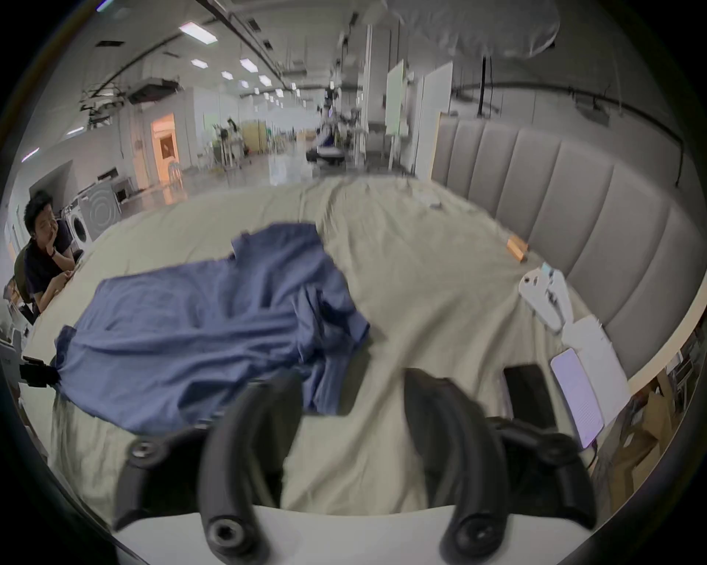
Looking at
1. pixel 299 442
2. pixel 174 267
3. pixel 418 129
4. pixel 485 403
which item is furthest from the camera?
pixel 418 129

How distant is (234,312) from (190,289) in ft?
0.36

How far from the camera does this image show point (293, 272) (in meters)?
0.31

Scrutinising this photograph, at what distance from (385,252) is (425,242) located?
0.318ft

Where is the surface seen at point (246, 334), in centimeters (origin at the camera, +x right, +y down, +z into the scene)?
(-12.9, 6.2, 22.6)

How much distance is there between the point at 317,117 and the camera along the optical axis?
286.0 centimetres

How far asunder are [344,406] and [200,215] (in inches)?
25.08

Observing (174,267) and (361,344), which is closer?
(361,344)

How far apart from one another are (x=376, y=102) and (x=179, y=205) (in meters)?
3.99

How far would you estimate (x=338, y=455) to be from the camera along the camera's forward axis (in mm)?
146

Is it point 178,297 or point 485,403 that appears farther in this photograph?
point 178,297

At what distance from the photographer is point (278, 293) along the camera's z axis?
27.9 cm

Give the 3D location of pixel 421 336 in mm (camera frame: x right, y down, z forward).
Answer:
(83, 66, 242)

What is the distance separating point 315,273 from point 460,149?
0.71 meters

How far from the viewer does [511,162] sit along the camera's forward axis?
16.25 inches

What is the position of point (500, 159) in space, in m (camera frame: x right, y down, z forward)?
(0.434, -0.366, 0.447)

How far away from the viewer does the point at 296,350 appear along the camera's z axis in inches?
8.30

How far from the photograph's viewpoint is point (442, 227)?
0.45 metres

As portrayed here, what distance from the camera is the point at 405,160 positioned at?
9.392ft

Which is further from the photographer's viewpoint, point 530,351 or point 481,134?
point 481,134

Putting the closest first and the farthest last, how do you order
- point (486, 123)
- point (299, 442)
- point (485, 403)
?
point (299, 442) → point (485, 403) → point (486, 123)

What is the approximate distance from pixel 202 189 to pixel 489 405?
12.071ft

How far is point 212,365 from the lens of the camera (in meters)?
0.20
